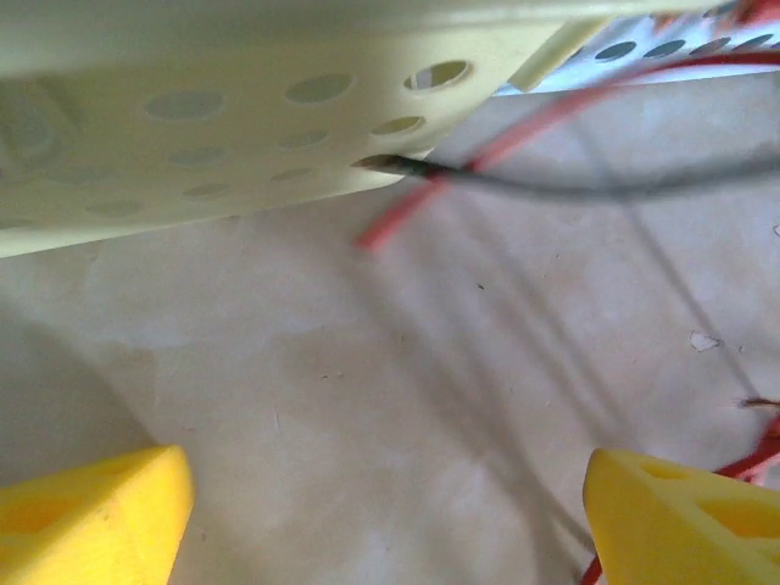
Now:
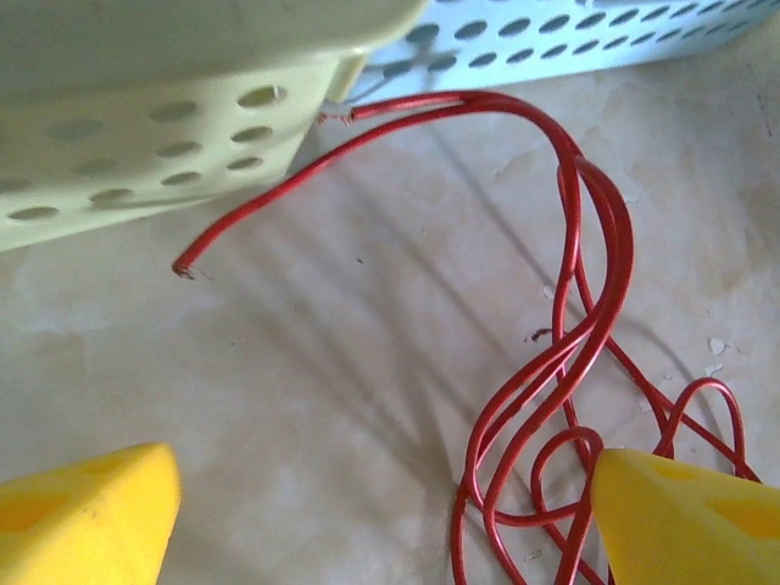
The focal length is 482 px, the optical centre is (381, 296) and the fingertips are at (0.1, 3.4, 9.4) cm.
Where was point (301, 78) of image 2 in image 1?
[505, 51]
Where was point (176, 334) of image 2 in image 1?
[260, 359]
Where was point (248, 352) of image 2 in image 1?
[341, 389]
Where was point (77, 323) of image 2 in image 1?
[149, 337]
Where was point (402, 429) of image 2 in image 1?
[516, 500]
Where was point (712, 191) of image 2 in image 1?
out of view
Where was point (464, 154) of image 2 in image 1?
[613, 163]
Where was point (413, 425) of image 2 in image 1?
[529, 496]
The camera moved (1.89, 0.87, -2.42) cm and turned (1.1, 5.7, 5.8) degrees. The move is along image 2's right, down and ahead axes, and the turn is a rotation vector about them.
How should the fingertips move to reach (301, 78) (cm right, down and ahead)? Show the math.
Match in image 1: (505, 51)
Lens distortion: small
With the camera's turn undone = (505, 51) rotated by (-1.1, -5.7, -5.8) degrees = (430, 58)
Shift in x = 430 - 301 = 129 px
Pixels from centre = 430 - 381 = 49 px
Depth = (focal length * move right - pixels from centre * move ahead) / shift = (482 * 1.89 - 49 * (-2.42)) / 129 = (910.98 - (-118.58)) / 129 = 1029.56 / 129 = 8.0 cm
Right of the camera = (x - centre x) * depth / focal length = (301 - 381) * 8.0 / 482 = -1.3 cm
Down from the camera = (y - centre y) * depth / focal length = (78 - 296) * 8.0 / 482 = -3.6 cm
Offset = (right, down, depth) - fingertips = (-1.3, -3.6, 8.0) - (0.1, 3.4, 9.4) = (-1.4, -7.0, -1.4) cm
If I closed now, would that point be between the fingertips? no
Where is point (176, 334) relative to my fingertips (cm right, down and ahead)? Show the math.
Match in image 1: (260, 359)
Lens distortion: small
With the camera's turn undone = (260, 359) rotated by (-1.1, -5.7, -5.8) degrees = (215, 385)
Shift in y = 385 - 334 = 51 px
Pixels from centre = 385 - 296 = 89 px
Depth = (focal length * move down - pixels from centre * move ahead) / shift = (482 * 0.87 - 89 * (-2.42)) / 51 = (419.34 - (-215.38)) / 51 = 634.72 / 51 = 12.4 cm
Right of the camera = (x - centre x) * depth / focal length = (176 - 381) * 12.4 / 482 = -5.3 cm
Down from the camera = (y - centre y) * depth / focal length = (334 - 296) * 12.4 / 482 = 1.0 cm
Offset = (right, down, depth) - fingertips = (-5.3, 1.0, 12.4) - (0.1, 3.4, 9.4) = (-5.4, -2.4, 3.0) cm
If I closed now, would that point be between the fingertips? no
